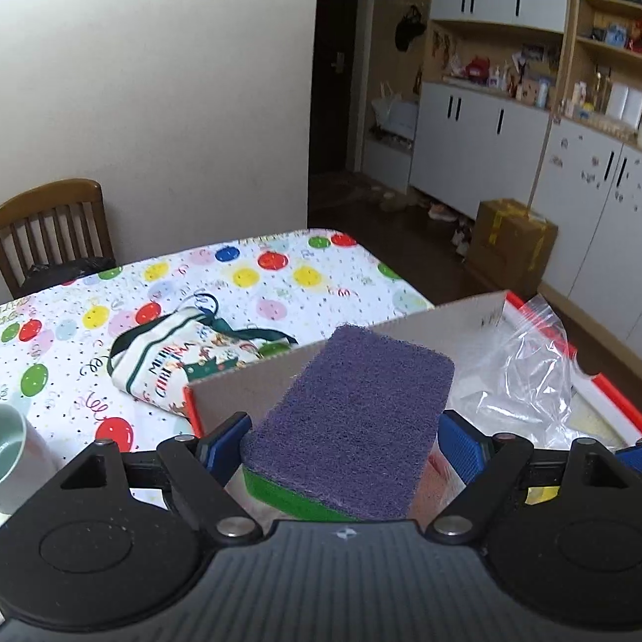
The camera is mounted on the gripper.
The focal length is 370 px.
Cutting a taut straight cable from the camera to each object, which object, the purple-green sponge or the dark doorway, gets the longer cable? the dark doorway
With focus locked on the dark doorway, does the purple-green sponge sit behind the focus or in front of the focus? in front of the focus
